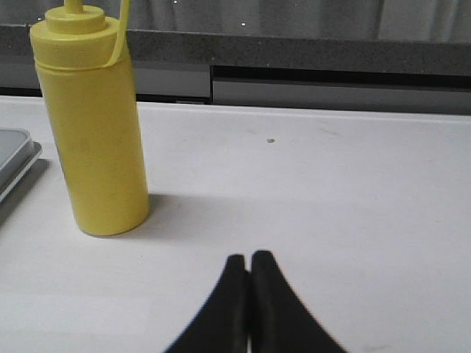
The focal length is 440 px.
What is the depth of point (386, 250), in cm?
35.4
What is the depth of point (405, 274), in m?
0.332
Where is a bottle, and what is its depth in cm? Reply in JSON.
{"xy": [83, 62], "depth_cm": 28.0}
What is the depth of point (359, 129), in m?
0.532
